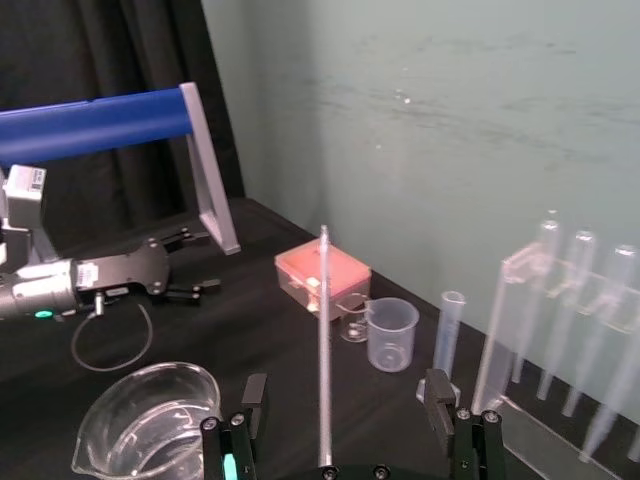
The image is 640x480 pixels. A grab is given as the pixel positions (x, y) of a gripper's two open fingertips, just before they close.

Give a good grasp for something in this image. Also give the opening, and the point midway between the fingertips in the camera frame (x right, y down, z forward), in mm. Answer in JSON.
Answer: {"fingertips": [[356, 330], [426, 335]], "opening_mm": 77, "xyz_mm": [76, 98, 445]}

